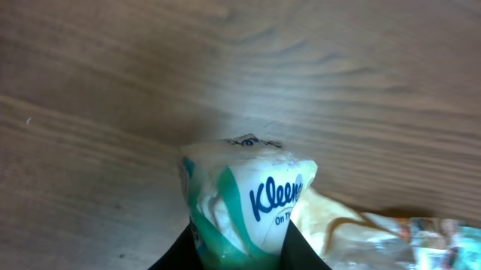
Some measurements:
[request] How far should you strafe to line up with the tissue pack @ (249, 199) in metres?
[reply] right 0.003 m
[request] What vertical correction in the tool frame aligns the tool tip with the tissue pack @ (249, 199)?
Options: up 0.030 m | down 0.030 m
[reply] up 0.030 m
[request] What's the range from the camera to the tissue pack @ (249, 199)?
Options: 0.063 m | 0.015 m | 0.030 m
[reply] 0.063 m
